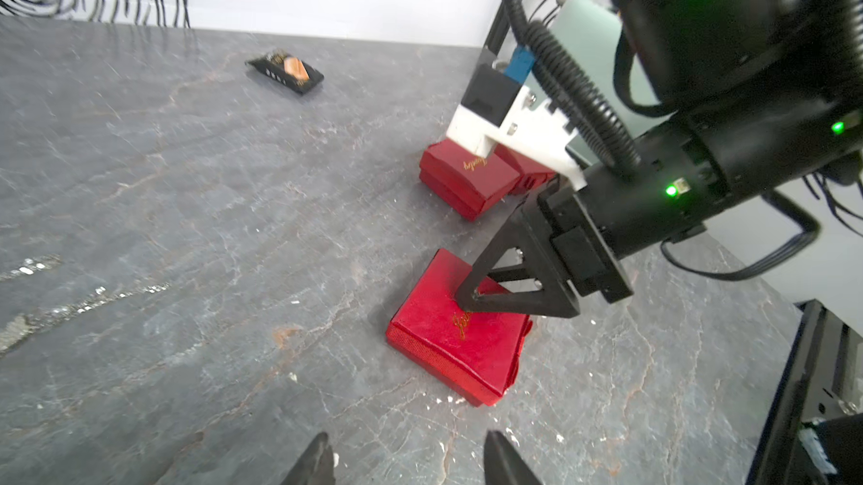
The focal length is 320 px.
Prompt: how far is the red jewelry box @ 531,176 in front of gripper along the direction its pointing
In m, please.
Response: 0.326 m from the fingertips.

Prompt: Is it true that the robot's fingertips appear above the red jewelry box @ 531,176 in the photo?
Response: No.

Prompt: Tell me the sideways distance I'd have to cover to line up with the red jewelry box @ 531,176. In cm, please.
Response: That's 14.8 cm right.

